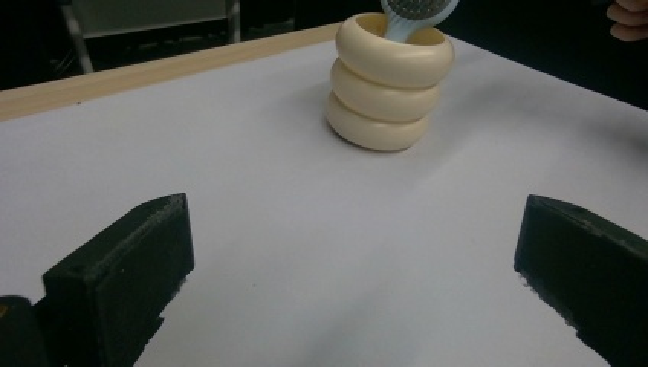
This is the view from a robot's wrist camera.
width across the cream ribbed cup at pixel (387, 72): 95 mm
